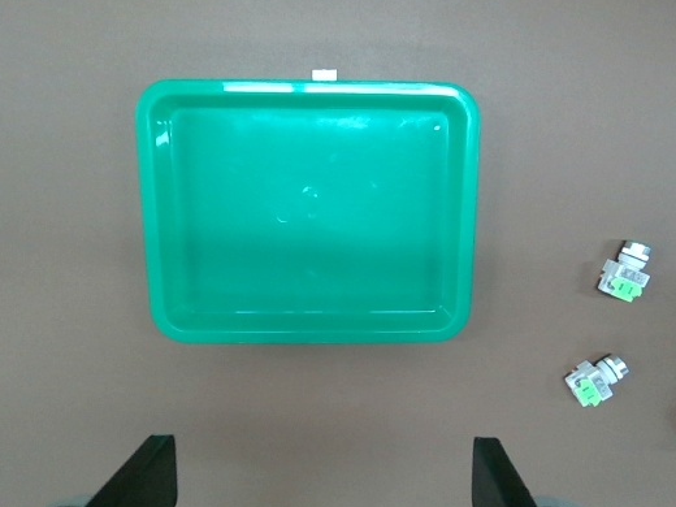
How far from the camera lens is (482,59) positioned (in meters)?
0.50

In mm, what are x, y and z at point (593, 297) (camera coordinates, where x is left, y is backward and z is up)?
(-289, -556, -49)

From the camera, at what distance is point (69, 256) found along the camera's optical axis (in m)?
0.55

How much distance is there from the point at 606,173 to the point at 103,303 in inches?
22.11

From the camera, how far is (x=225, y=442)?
590 mm

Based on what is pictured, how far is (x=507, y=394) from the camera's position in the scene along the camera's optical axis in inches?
22.78

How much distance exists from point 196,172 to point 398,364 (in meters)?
0.30

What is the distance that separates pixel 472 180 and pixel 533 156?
7.6 cm

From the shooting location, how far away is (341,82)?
1.598ft

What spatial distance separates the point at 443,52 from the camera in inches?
19.80

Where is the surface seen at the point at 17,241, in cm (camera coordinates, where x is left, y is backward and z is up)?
(33.9, -54.2, 1.3)

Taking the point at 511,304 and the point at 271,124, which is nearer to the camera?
the point at 271,124

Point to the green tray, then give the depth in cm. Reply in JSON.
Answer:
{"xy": [308, 209], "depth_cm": 53.4}

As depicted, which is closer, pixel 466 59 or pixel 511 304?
pixel 466 59

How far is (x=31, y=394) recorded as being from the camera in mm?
578

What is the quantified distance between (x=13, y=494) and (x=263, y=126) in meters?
0.52

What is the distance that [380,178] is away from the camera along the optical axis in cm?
52.8
